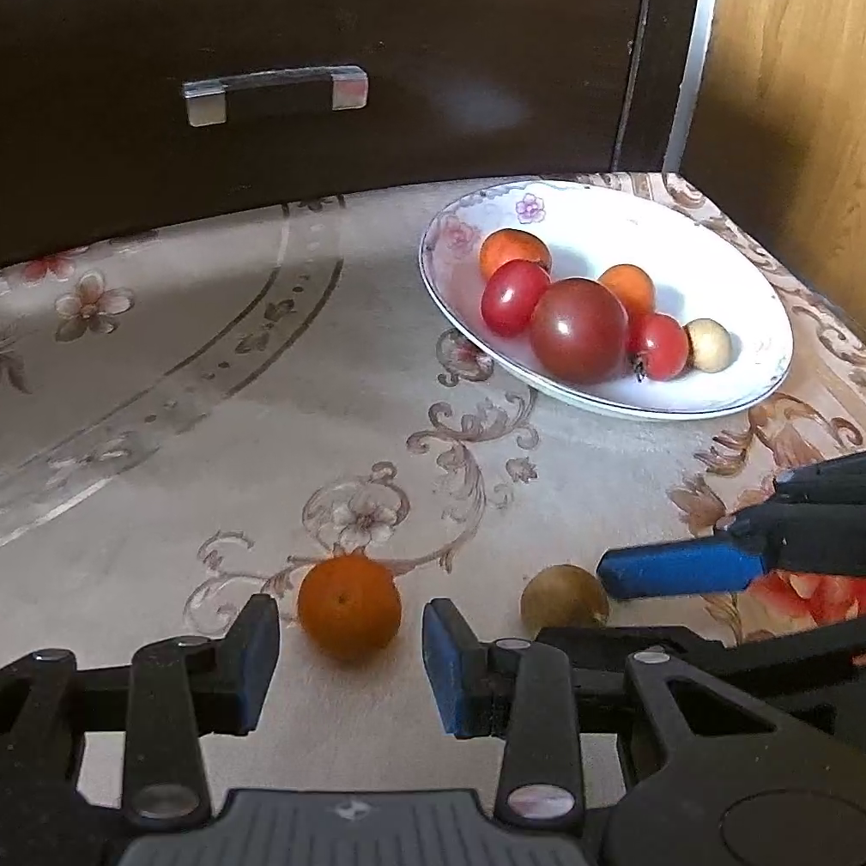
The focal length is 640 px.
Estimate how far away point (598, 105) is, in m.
0.337
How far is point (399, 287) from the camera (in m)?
0.313
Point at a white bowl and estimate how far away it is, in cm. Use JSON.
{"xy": [591, 229], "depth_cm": 32.5}
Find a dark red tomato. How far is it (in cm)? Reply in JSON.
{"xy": [577, 333], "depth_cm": 23.7}
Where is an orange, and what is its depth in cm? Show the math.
Position in the image: (348, 596)
Edge pixels: (330, 558), (366, 655)
Apparent size = sqrt((366 - 330)^2 + (655 - 558)^2) = 103 px
True size ≈ 3.1 cm
Distance from the camera = focal length * true size / apparent size = 640 * 3.1 / 103 = 19.3 cm
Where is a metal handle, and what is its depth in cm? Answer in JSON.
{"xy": [214, 101], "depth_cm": 26.5}
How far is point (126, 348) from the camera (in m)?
0.280
